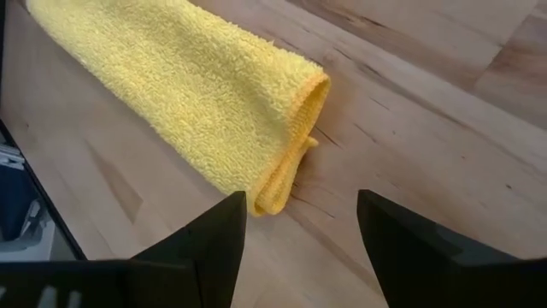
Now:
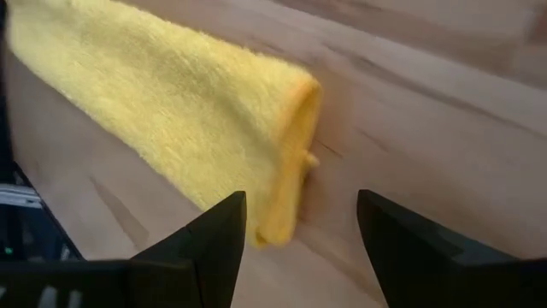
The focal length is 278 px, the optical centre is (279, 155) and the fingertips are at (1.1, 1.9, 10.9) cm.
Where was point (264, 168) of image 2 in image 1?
[273, 147]
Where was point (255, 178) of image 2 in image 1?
[263, 154]
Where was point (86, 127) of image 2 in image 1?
[95, 94]
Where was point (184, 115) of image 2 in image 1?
[202, 93]
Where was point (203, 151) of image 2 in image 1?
[217, 127]
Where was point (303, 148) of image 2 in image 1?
[306, 134]
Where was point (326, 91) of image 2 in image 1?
[332, 88]
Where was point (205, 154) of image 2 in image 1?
[218, 130]
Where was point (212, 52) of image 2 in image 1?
[242, 42]
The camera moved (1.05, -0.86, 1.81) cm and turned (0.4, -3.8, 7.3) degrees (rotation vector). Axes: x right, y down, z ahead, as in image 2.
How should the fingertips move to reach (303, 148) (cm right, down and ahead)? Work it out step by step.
In image 1: (306, 134)
Lens distortion: small
With the camera's turn undone = (306, 134) rotated by (-0.4, 3.8, -7.3) degrees = (322, 131)
Parallax in x = 322 − 303 = 19 px
Pixels from centre = 322 − 279 = 43 px
Depth = (focal length × move right − pixels from centre × move ahead) ÷ parallax = (278 × 1.05 − 43 × 1.81) ÷ 19 = (291.9 − 77.83) ÷ 19 = 214.07 ÷ 19 = 11.3 cm
Right of the camera = (x − centre x) × depth ÷ focal length = (303 − 279) × 11.3 ÷ 278 = 1.0 cm
Down from the camera = (y − centre y) × depth ÷ focal length = (148 − 155) × 11.3 ÷ 278 = -0.3 cm
Offset = (right, down, depth) − fingertips = (1.0, -0.3, 11.3) − (1.1, 1.9, 10.9) = (-0.1, -2.2, 0.4) cm
If I closed now, would that point be between the fingertips? no
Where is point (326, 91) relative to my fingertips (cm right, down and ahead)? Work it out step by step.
In image 1: (332, 88)
Lens distortion: small
With the camera's turn undone = (332, 88) rotated by (-0.4, 3.8, -7.3) degrees = (342, 82)
Parallax in x = 342 − 326 = 16 px
Pixels from centre = 342 − 279 = 63 px
Depth = (focal length × move right − pixels from centre × move ahead) ÷ parallax = (278 × 1.05 − 63 × 1.81) ÷ 16 = (291.9 − 114.03) ÷ 16 = 177.87 ÷ 16 = 11.1 cm
Right of the camera = (x − centre x) × depth ÷ focal length = (326 − 279) × 11.1 ÷ 278 = 1.9 cm
Down from the camera = (y − centre y) × depth ÷ focal length = (91 − 155) × 11.1 ÷ 278 = -2.6 cm
Offset = (right, down, depth) − fingertips = (1.9, -2.6, 11.1) − (1.1, 1.9, 10.9) = (0.8, -4.5, 0.2) cm
If I closed now, would that point be between the fingertips? no
